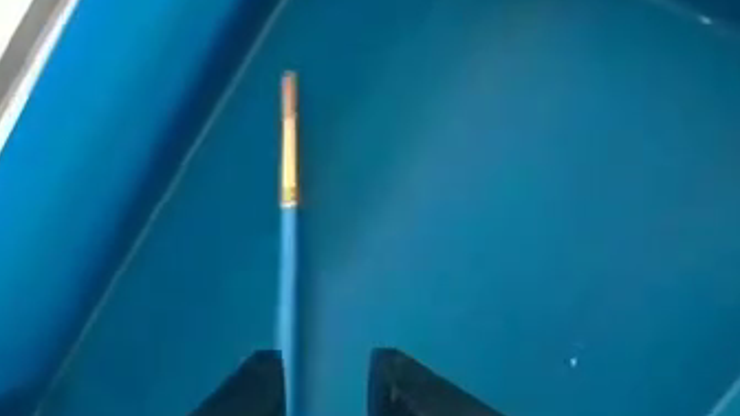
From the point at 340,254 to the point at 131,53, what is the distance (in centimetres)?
8.4

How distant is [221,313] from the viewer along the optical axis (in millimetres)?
226

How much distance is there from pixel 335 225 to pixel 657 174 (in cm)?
8.6

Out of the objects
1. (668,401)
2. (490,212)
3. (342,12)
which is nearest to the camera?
(668,401)

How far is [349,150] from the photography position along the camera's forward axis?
21.8cm

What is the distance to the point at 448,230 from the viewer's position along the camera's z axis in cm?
20.6

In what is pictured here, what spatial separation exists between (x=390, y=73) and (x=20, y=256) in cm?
12.7

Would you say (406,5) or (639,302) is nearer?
(639,302)

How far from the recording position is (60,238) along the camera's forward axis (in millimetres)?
218

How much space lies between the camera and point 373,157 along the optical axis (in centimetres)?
21.6

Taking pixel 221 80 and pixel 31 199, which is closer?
pixel 31 199

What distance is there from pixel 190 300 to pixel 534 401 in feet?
0.364

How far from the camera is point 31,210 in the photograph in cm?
20.3

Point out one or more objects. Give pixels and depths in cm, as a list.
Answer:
- blue tray (608, 179): 19.3 cm

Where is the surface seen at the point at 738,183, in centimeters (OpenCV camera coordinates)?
(8.6, -0.5, 18.3)

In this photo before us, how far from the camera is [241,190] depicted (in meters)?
0.229

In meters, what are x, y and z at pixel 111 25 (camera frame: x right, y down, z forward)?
(-0.070, -0.050, 0.188)

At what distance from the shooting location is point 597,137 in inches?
7.68
